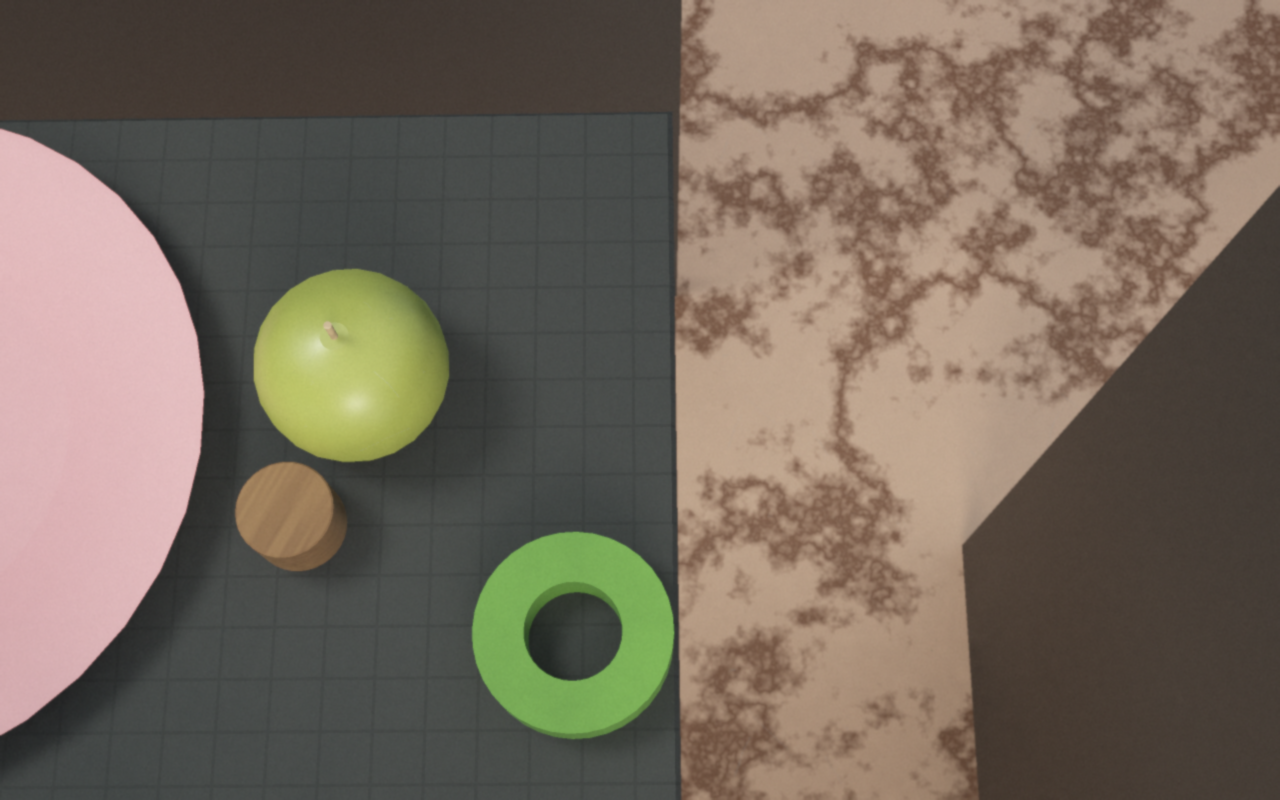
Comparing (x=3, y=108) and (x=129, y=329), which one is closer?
(x=129, y=329)

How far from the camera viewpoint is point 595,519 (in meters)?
0.532

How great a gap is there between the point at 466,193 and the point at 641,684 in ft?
0.628

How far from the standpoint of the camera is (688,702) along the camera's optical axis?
134.9 cm

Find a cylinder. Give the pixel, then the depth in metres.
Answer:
[291, 516], 0.509 metres

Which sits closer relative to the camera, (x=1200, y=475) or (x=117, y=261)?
(x=117, y=261)

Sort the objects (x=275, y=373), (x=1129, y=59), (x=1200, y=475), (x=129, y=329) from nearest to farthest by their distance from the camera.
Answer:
1. (x=275, y=373)
2. (x=129, y=329)
3. (x=1200, y=475)
4. (x=1129, y=59)

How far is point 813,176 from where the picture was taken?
4.898 ft

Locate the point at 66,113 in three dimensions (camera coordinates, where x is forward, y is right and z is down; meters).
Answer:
(1.106, -0.406, -0.203)

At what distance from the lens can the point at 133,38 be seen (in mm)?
1008

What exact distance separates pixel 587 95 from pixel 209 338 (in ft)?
1.890

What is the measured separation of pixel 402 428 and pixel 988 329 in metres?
1.025

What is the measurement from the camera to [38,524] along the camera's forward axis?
1.740 feet

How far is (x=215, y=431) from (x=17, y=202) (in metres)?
0.111

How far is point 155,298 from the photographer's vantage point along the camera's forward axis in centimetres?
54.1

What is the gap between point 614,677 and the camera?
0.497 m

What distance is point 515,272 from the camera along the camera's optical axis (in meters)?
0.559

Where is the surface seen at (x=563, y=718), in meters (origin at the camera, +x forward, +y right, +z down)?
(0.494, -0.024, 0.101)
